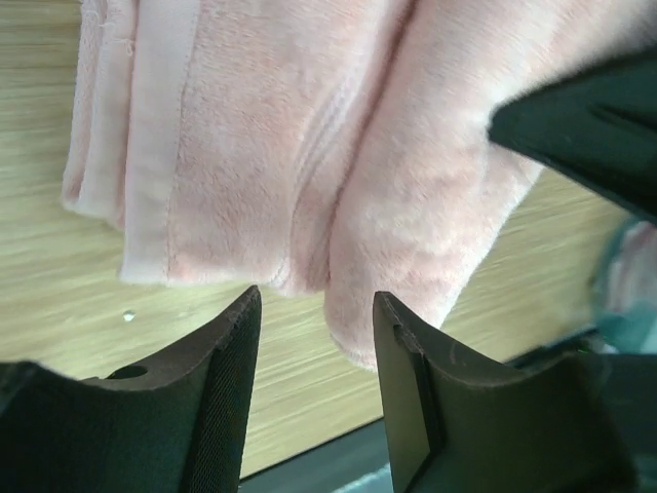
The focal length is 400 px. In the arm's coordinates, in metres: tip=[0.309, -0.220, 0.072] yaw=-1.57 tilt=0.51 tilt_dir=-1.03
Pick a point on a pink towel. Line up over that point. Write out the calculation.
Pink towel: at (238, 98)
Going straight down, the gripper lands at: (288, 252)
Offset right in the image ≈ -0.011 m
Offset up in the image ≈ 0.063 m
Image right, in the arm's axes = (cos(yaw), sin(yaw)) = (cos(-1.57), sin(-1.57)) = (0.001, -1.000)
Image up, in the arm's axes = (-sin(yaw), cos(yaw)) = (1.000, 0.001)
Move = offset right * image right + offset up * image up = -0.011 * (0.001, -1.000) + 0.063 * (1.000, 0.001) = (0.063, 0.011) m
Target = tip + move = (0.309, -0.220) + (0.063, 0.011) = (0.372, -0.209) m
Distance to move = sqrt(0.063^2 + 0.011^2) = 0.064 m
Already lined up (within 0.02 m)? 0.064 >= 0.02, so no
